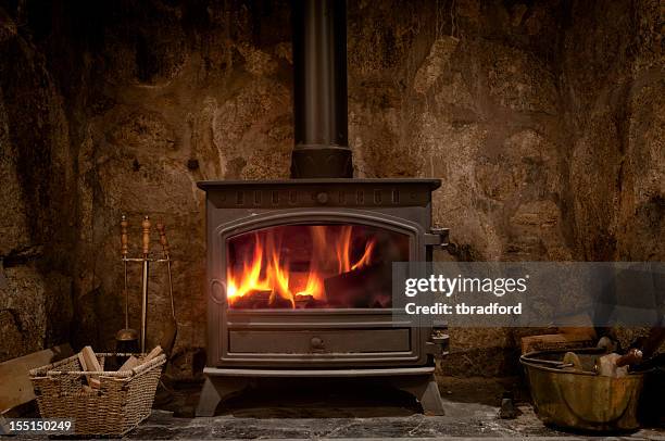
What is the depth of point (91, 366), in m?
2.555
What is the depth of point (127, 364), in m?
2.641
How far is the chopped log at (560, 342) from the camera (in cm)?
294.1
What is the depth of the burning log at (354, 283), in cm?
263.1
